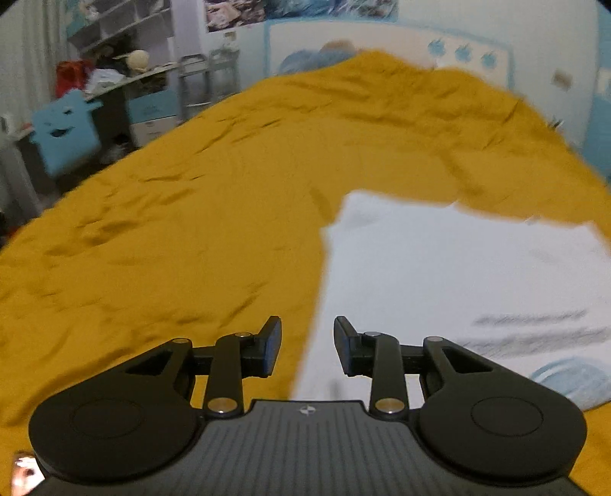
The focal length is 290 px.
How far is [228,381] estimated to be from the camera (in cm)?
7.1

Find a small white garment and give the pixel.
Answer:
(438, 275)

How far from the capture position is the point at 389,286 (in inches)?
10.66

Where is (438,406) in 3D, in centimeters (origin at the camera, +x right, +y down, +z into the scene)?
(3.2, 3.7, 5.6)

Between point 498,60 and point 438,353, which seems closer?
point 438,353

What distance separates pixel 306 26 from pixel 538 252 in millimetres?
1725

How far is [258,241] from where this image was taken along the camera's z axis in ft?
1.141

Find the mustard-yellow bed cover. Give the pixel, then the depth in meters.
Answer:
[172, 228], 0.374 meters

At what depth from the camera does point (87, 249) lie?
34.6cm

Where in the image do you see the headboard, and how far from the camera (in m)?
(382, 45), 1.260 m

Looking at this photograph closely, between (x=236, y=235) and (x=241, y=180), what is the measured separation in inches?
6.44

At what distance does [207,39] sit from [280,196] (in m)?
1.860

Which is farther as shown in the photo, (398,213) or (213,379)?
(398,213)

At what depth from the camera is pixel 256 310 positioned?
27.2 cm

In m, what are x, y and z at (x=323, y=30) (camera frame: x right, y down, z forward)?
(0.106, -1.335, 1.289)

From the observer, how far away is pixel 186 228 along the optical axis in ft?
1.226

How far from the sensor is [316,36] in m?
1.321

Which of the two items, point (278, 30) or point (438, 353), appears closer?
point (438, 353)

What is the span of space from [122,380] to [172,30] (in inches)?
80.81

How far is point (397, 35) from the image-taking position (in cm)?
119.5
